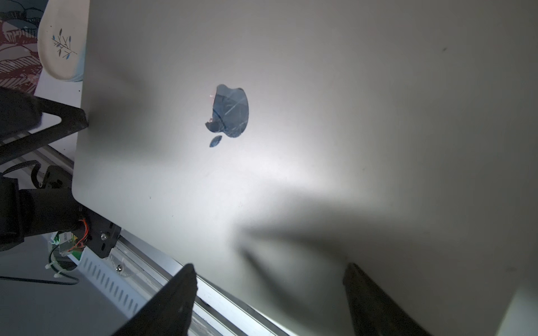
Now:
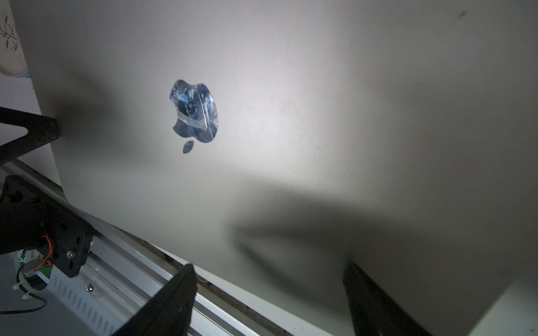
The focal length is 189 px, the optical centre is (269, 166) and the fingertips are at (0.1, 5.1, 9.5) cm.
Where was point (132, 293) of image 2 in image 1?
[156, 274]
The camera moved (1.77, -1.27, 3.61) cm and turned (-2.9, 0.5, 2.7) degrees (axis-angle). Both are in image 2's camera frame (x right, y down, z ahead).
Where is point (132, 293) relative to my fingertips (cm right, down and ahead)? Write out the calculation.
Match in image 1: (156, 274)
Lens distortion: small
Corrected for the turn = (156, 274) rotated by (2.9, -0.5, -2.7) degrees = (162, 267)
Parallax in x = 162 − 132 = 30 px
Pixels from centre = 162 − 269 = -107 px
Depth = (focal length × move right − pixels from centre × move ahead) ÷ parallax = (189 × 1.77 − (-107) × 3.61) ÷ 30 = (334.53 − (-386.27)) ÷ 30 = 720.8 ÷ 30 = 24.0 cm
Right of the camera ≈ -17.6 cm
Down from the camera ≈ 15.2 cm
From the fingertips = (right, down, depth) − fingertips = (-17.6, 15.2, 24.0) − (0.1, 5.1, 9.5) = (-17.7, 10.1, 14.5) cm
Between the fingers? no
